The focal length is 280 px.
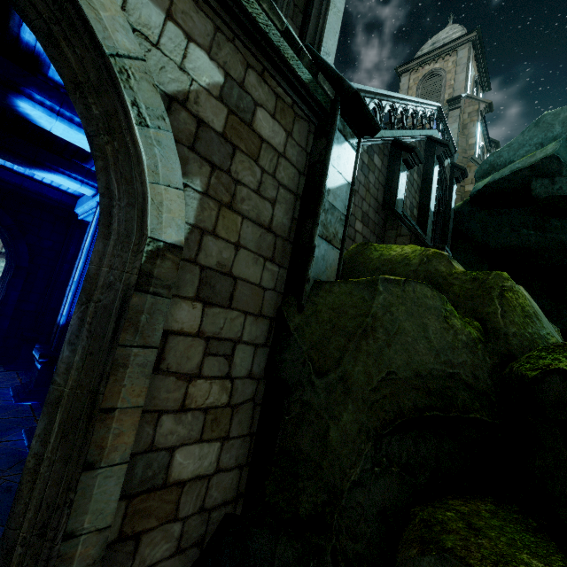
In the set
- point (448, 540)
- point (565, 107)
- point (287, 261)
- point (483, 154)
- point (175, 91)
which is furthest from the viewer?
point (483, 154)

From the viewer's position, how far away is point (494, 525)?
1.86 metres

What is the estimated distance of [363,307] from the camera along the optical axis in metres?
3.03

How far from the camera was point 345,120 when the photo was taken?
3926 mm

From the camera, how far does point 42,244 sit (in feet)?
34.2

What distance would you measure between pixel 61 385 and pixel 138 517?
1297mm

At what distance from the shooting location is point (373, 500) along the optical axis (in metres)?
2.19

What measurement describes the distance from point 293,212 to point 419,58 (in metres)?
27.3

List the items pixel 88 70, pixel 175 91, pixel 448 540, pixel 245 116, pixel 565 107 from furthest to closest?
pixel 565 107 > pixel 245 116 > pixel 175 91 > pixel 88 70 > pixel 448 540

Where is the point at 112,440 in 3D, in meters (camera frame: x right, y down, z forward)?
(-1.28, 1.18, 2.13)

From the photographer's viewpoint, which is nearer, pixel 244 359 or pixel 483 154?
pixel 244 359

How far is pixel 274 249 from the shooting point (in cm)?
345

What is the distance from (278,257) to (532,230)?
12008 millimetres

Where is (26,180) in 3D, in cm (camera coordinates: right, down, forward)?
(-857, -344, 944)

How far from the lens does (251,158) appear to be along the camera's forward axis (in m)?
3.15

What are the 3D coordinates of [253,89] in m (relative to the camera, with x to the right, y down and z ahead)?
(-0.33, -2.16, 3.16)

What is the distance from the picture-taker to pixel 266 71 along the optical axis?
3281mm

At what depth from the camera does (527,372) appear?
7.96 feet

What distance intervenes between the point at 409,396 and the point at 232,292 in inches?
77.0

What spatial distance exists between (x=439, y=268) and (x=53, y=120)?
690 cm

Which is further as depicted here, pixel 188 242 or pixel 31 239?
pixel 31 239

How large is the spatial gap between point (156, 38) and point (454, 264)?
160 inches

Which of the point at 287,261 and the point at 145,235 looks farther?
the point at 287,261
